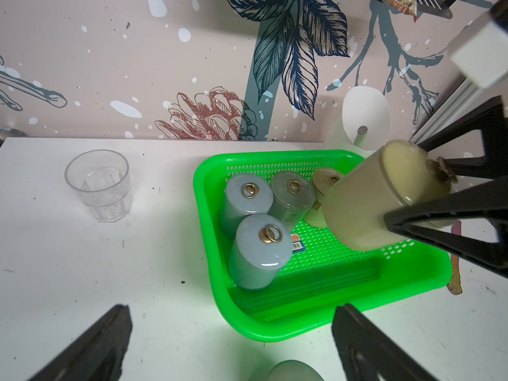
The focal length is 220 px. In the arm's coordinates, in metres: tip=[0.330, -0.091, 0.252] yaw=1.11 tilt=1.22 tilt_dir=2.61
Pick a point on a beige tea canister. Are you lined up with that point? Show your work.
Beige tea canister: at (373, 198)
Spot straight below the gripper: (197, 372)
Gap right in the image ≈ 0.122 m
Gap up in the image ≈ 0.090 m
Image right, in the arm's axes = (cos(yaw), sin(yaw)) = (cos(1.11), sin(1.11)) = (0.445, 0.896)
Image up, in the arm's axes = (-sin(yaw), cos(yaw)) = (-0.896, 0.445)
Move = gap right · image right + gap up · image up = 0.122 · (0.445, 0.896) + 0.090 · (-0.896, 0.445) = (-0.026, 0.149) m
Goal = tip + move = (0.330, -0.091) + (-0.026, 0.149) = (0.304, 0.058) m
Length of the move = √((-0.026)² + 0.149²) = 0.151 m
Lined up (within 0.02 m)? 0.151 ≥ 0.02, so no
